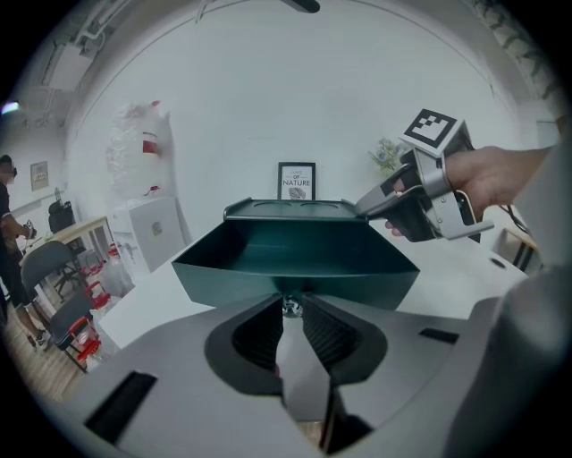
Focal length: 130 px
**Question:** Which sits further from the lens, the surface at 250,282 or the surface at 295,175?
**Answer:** Between the surface at 250,282 and the surface at 295,175, the one that lies farther from the camera is the surface at 295,175.

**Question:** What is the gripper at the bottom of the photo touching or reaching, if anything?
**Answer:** Its fingertips are at a small shiny knob on the front of the green box.

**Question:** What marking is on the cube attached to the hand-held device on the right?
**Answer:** A black and white square code pattern

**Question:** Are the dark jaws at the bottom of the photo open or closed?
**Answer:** Nearly closed at the tips

